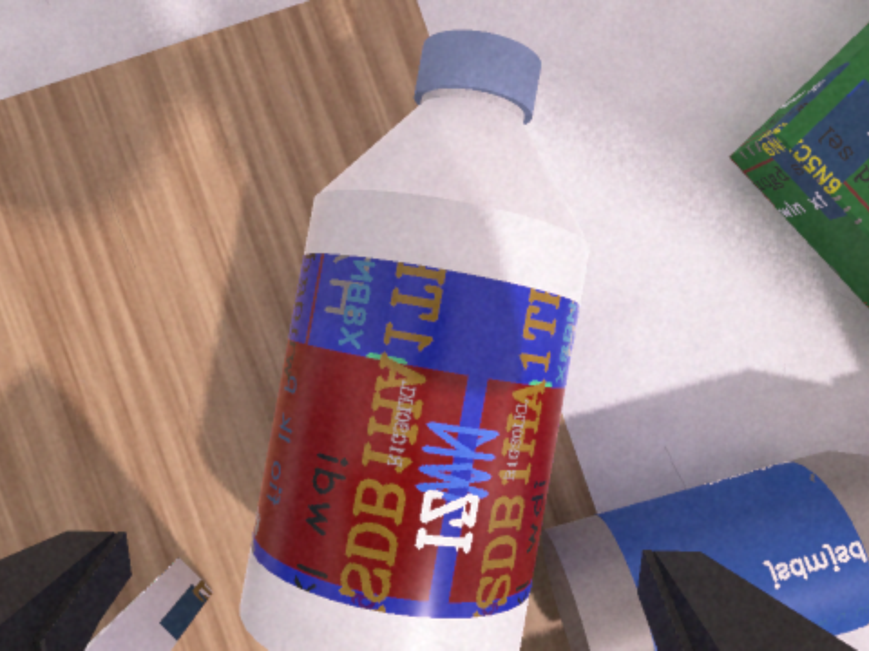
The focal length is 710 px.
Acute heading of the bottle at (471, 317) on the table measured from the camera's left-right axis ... 80°
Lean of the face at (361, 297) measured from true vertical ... 60°
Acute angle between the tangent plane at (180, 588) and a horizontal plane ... 90°
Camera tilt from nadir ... 3°
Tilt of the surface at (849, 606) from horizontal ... 21°
